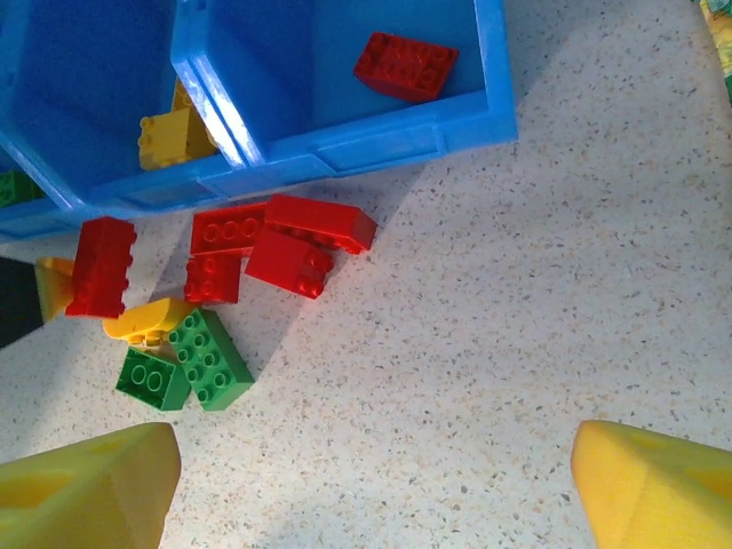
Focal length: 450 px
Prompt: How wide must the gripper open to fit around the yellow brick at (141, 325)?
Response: roughly 3.0 cm

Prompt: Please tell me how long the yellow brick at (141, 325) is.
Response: roughly 5.8 cm

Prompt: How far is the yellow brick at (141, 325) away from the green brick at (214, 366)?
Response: roughly 6.3 cm

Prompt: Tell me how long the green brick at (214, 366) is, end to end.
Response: roughly 6.6 cm

